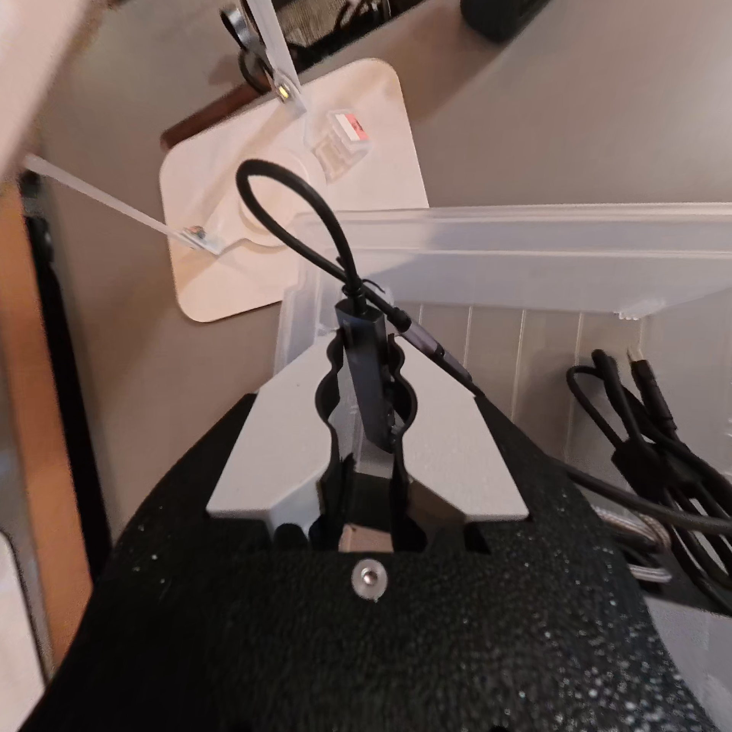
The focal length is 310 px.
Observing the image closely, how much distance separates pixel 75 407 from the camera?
11.95 inches

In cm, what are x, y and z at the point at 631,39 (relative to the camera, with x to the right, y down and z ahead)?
(17.4, -21.3, 20.1)

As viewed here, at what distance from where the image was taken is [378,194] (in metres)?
0.234

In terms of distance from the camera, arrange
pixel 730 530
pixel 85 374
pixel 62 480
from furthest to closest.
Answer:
1. pixel 85 374
2. pixel 62 480
3. pixel 730 530

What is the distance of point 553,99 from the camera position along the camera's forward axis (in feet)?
0.691

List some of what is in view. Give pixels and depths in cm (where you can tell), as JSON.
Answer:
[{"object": "white base plate", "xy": [222, 253], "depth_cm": 26.3}, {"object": "clear plastic bin", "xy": [515, 237]}, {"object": "slim dark hub", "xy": [366, 380], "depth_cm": 14.4}]

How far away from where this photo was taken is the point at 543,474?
2.81 inches

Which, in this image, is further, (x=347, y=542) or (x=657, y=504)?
(x=347, y=542)

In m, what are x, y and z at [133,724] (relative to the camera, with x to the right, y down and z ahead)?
(-0.028, 0.043, 0.037)

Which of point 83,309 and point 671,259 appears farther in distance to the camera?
point 83,309

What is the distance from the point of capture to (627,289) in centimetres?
16.4

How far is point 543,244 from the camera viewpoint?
5.33 inches

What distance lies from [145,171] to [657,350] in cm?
44.1

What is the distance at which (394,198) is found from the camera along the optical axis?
230mm

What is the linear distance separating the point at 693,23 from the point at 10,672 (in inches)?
26.69

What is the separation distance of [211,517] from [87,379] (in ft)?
1.107

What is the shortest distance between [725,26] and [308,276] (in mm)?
300

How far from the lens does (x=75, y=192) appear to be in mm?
313
